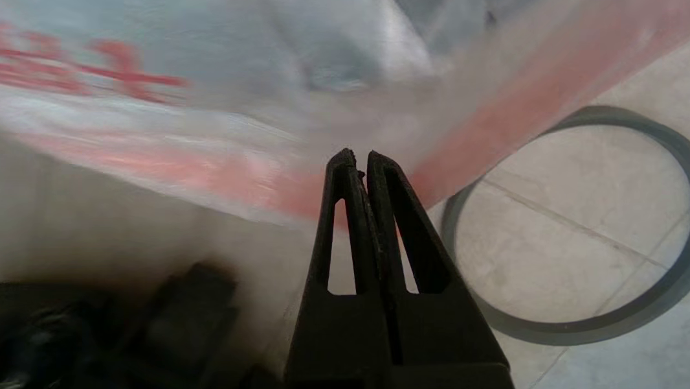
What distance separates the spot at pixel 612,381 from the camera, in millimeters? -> 493 mm
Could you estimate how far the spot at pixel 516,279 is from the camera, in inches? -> 17.8 in
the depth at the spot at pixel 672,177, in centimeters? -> 39.7 cm
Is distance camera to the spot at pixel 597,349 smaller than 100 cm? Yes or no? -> yes
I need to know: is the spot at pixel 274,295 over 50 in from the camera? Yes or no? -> no
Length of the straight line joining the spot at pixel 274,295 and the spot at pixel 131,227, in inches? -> 7.0 in
